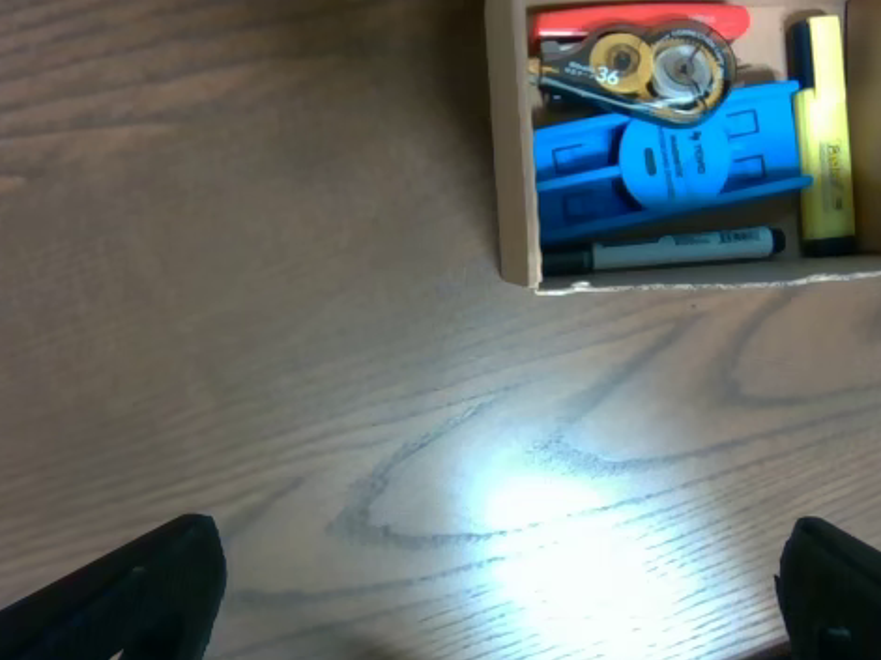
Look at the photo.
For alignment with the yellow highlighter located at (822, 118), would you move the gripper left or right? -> Right.
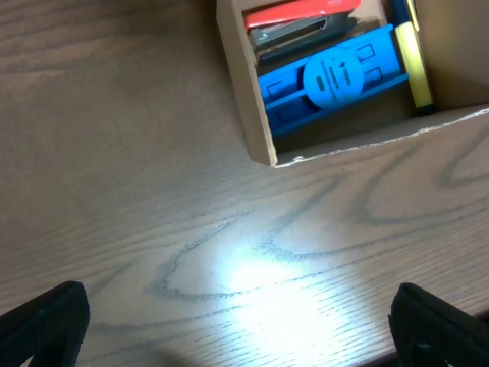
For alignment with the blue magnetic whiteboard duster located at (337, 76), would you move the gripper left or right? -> Right.
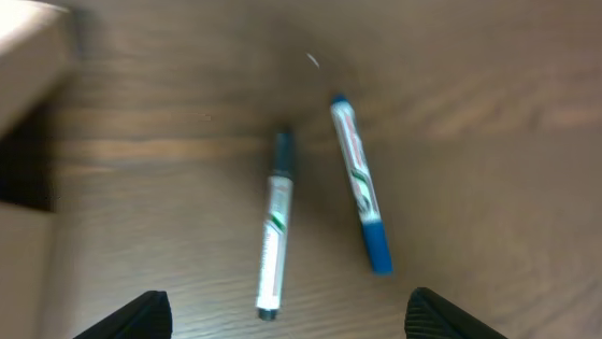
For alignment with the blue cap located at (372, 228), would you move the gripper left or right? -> Right.
